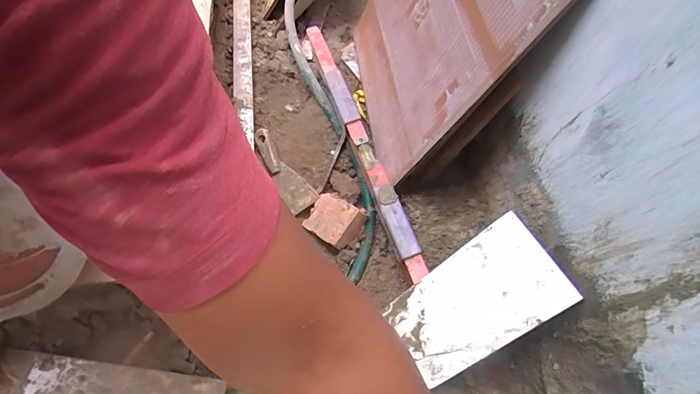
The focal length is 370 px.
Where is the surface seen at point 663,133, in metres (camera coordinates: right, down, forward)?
(0.219, -0.044, 0.258)

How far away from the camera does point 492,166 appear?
0.507 m

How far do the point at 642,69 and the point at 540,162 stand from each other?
13.7 cm

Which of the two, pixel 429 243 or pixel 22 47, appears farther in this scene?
pixel 429 243

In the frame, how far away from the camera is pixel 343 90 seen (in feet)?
2.012

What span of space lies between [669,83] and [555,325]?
24.5 cm

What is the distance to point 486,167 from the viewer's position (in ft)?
1.701

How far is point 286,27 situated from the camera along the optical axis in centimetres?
71.4

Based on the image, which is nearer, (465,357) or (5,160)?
(5,160)

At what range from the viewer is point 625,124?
0.286 meters

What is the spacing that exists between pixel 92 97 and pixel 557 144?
15.03 inches

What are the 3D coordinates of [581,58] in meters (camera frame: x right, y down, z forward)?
(0.213, -0.127, 0.339)

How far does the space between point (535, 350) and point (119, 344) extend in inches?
20.63

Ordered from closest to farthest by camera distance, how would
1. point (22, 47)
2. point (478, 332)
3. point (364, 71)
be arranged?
point (22, 47)
point (478, 332)
point (364, 71)

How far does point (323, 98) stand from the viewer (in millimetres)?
670

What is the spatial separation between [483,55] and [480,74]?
23mm

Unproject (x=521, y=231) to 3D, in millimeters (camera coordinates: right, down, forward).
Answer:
(181, 37, 389)

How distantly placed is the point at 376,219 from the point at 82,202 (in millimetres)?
478

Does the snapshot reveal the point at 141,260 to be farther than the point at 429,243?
No

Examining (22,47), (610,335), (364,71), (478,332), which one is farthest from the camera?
(364,71)

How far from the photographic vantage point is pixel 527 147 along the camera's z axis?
1.373 feet

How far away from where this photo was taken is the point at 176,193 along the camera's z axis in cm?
13.9

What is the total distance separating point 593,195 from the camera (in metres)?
0.325
